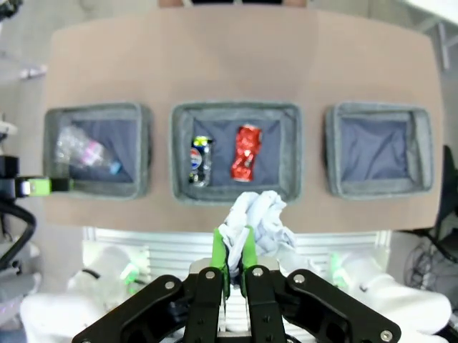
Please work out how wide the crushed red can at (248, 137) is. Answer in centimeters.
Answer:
4.9 centimeters
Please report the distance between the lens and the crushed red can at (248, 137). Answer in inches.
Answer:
Looks like 22.5 inches.
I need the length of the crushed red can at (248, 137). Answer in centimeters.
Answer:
Approximately 12.5 centimeters.
